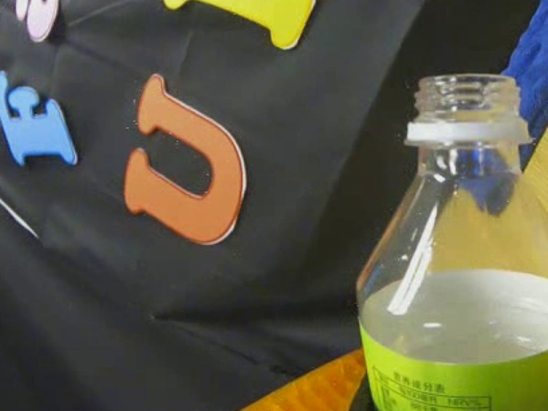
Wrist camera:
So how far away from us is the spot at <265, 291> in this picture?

75.2 centimetres.

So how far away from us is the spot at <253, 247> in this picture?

72.7 centimetres.

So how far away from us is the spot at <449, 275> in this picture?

8.9 centimetres.

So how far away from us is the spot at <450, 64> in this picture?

50.6 centimetres.

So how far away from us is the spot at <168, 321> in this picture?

85.7 centimetres.

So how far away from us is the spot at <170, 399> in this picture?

76.3 centimetres.

